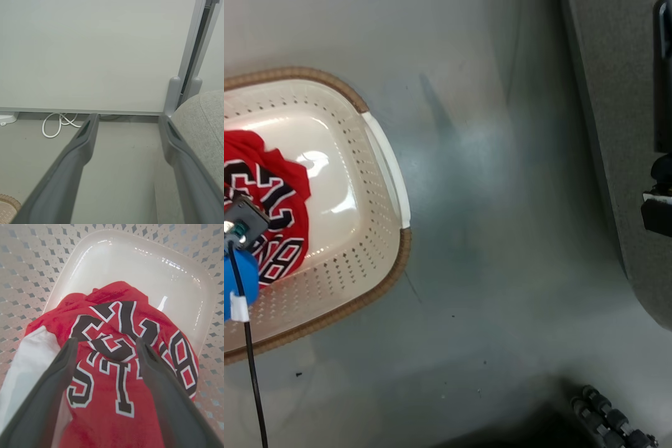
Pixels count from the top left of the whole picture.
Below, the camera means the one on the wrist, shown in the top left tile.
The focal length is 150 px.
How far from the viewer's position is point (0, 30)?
1.577ft

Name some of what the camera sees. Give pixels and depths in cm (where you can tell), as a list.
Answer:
- grey partition post (174,93): 54.9 cm
- white cable (56,124)
- white power strip (3,117): 69.0 cm

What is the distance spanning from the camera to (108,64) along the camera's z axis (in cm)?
51.3

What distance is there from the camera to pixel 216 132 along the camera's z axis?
0.175 m

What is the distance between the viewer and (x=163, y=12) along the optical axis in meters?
0.405

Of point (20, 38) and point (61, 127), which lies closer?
point (20, 38)

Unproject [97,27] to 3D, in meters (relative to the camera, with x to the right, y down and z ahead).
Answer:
(-0.043, -0.248, 0.448)

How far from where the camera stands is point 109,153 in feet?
1.836

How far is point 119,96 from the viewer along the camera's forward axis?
0.584 m

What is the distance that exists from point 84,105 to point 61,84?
0.116m

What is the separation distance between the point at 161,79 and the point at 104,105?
0.788ft

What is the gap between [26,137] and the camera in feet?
2.088

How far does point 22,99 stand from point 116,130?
389 millimetres

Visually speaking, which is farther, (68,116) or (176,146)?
(68,116)

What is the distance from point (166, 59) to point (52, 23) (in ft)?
1.189

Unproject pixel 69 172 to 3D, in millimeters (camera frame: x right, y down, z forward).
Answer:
(-18, 26, 68)

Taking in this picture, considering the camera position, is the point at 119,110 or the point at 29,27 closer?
the point at 29,27

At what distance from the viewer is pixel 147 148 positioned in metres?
0.567
